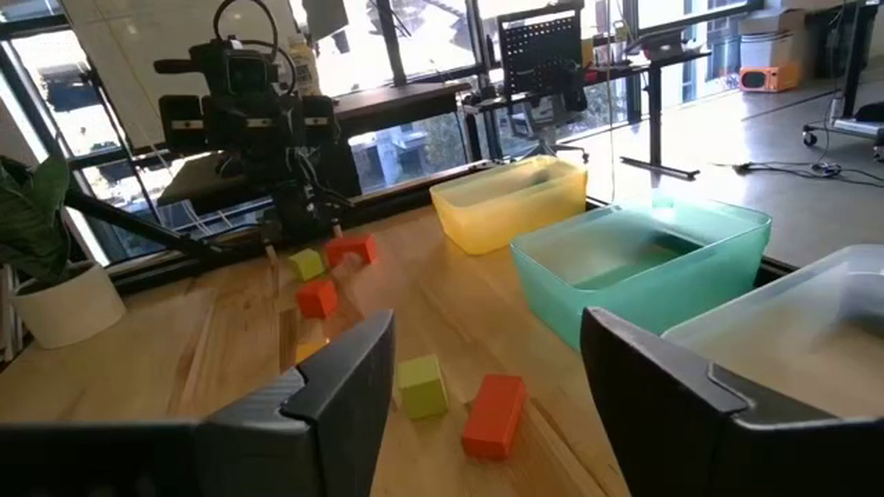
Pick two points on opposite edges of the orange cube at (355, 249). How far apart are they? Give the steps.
Real size ≈ 6.7 cm
Edges: (326, 252), (376, 248)
Apparent size = sqrt((376 - 326)^2 + (252 - 248)^2) = 50 px
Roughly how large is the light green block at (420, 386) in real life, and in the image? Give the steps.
Real size ≈ 4.1 cm
Edges: (414, 359), (428, 415)
Apparent size = sqrt((428 - 414)^2 + (415 - 359)^2) = 58 px
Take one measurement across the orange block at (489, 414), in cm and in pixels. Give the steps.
Real size ≈ 3.1 cm
Edges: (472, 410), (517, 422)
Apparent size = sqrt((517 - 472)^2 + (422 - 410)^2) = 47 px
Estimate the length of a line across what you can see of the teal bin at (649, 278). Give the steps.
Real size ≈ 19.6 cm
Edges: (523, 290), (763, 246)
Apparent size = sqrt((763 - 523)^2 + (290 - 246)^2) = 244 px
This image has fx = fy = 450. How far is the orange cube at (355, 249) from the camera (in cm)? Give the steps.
Depth = focal length * real size / apparent size = 450 * 6.7 / 50 = 60.3 cm
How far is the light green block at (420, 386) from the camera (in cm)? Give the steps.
Depth = focal length * real size / apparent size = 450 * 4.1 / 58 = 31.8 cm
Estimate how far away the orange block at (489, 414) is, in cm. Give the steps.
Depth = focal length * real size / apparent size = 450 * 3.1 / 47 = 29.7 cm
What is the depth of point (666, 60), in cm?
297.3
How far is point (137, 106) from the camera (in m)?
2.712
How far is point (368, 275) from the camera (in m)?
0.568
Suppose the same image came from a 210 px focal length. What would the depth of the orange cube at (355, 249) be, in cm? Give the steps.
Depth = focal length * real size / apparent size = 210 * 6.7 / 50 = 28.1 cm
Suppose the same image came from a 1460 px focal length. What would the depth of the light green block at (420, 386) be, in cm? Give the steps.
Depth = focal length * real size / apparent size = 1460 * 4.1 / 58 = 103.2 cm
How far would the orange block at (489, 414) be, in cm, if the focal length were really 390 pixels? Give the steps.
Depth = focal length * real size / apparent size = 390 * 3.1 / 47 = 25.7 cm
